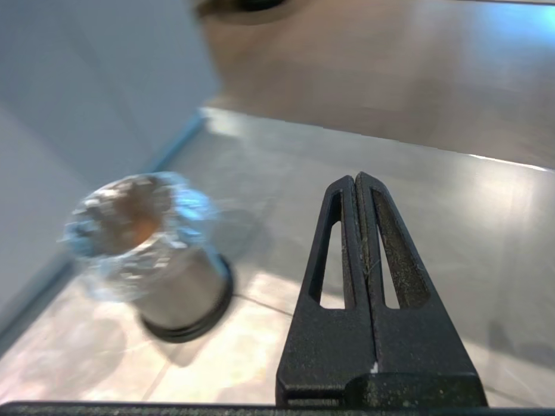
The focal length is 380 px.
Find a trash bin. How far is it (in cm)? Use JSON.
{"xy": [154, 267], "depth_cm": 60.4}
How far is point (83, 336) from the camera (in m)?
0.84
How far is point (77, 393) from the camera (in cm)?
74.9
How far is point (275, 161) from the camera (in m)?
1.11
